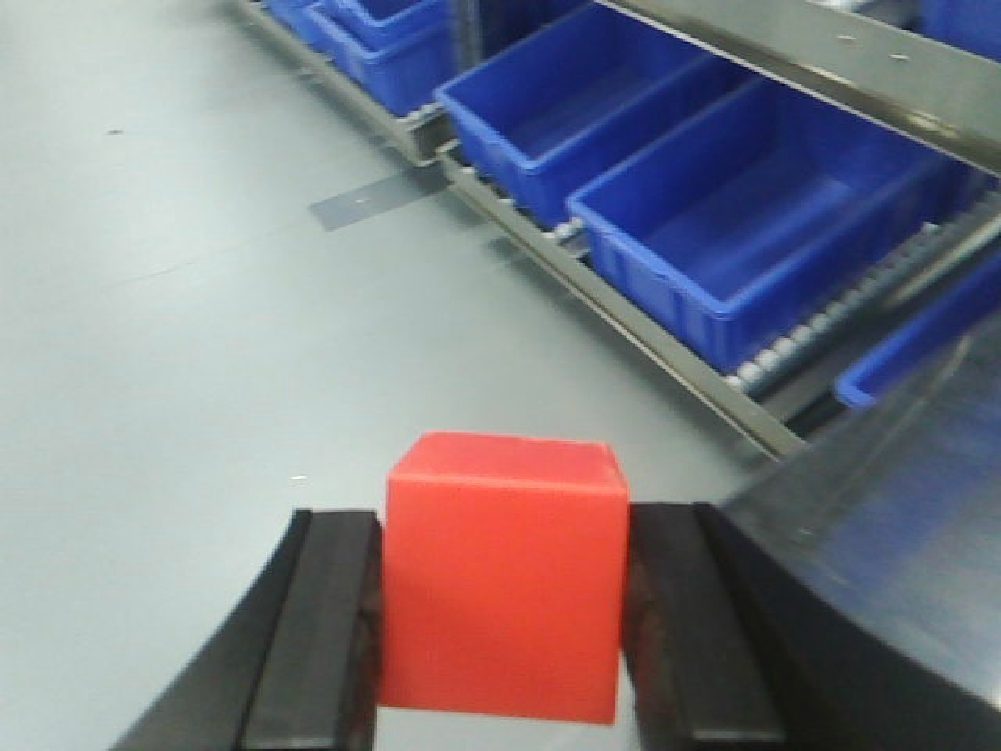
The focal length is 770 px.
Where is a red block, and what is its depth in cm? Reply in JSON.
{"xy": [505, 546], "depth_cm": 11.2}
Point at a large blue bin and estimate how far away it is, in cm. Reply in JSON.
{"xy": [742, 218], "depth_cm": 131.5}
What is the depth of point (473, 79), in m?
1.498
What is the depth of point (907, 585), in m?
0.340
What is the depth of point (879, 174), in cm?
123.7
